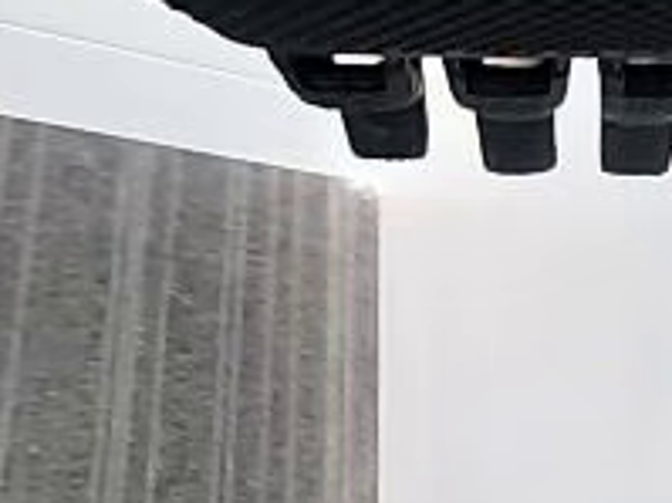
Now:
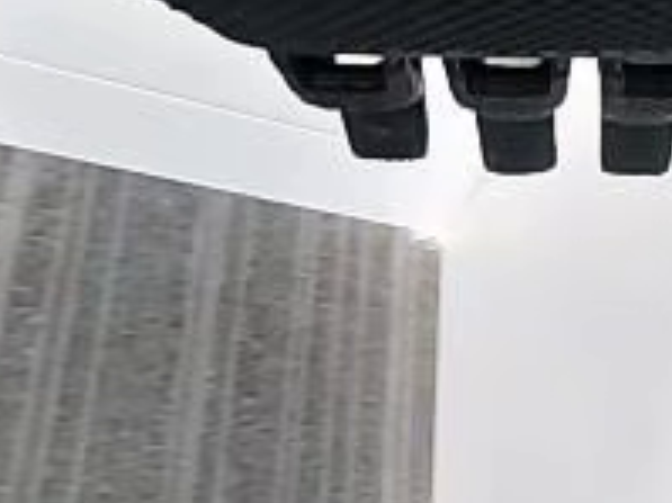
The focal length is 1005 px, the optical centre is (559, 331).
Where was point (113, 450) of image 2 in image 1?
[41, 410]
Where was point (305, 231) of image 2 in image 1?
[234, 182]
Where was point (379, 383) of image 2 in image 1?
[320, 334]
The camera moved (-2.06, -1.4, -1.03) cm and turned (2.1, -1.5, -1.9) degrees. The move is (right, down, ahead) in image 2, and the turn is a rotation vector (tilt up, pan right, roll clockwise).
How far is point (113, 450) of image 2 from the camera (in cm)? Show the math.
Same point in image 1: (41, 410)
Lens distortion: small
Without the rotation = (41, 410) rotated by (-2.1, 1.5, 1.9) degrees = (69, 429)
Parallax in x = 69 − 113 = -44 px
Pixels from centre = 69 − 559 = -490 px
Depth = (focal length × move right − pixels from centre × move ahead) / parallax = (1005 × (-2.06) − (-490) × (-1.03)) / (-44) = (-2070.3 − 504.7) / (-44) = -2575 / (-44) = 58.5 cm
